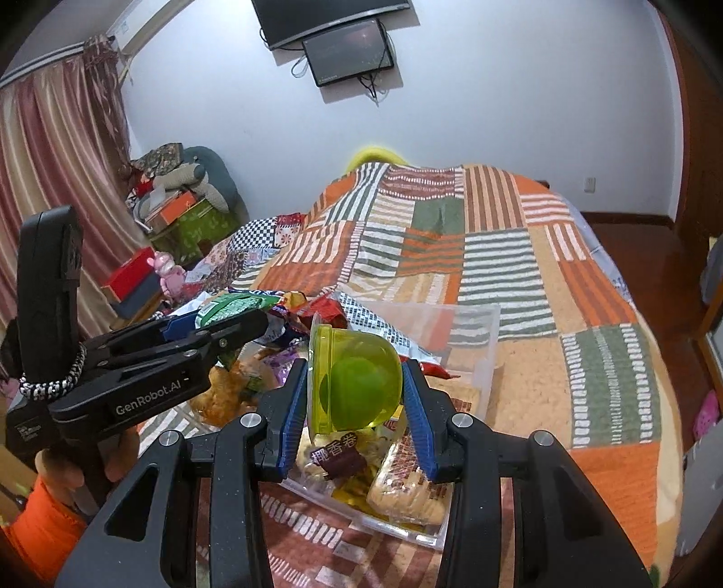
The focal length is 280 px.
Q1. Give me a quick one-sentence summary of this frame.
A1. A black gripper holds a yellow-green jelly cup over a clear bin of packaged snacks on a bed with a patchwork cover, with curtains and wall-mounted screens behind.

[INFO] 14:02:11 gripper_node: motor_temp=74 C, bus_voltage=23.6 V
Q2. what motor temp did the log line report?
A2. 74 C

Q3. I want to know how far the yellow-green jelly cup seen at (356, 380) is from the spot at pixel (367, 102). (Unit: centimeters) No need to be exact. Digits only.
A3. 145

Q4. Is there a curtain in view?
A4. Yes, on the left.

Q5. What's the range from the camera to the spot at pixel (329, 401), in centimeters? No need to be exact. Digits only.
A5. 10

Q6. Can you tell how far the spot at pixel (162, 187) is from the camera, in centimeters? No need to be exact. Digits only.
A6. 134

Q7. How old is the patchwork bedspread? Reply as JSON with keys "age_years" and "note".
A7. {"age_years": null, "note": "can't tell the age from a photo"}

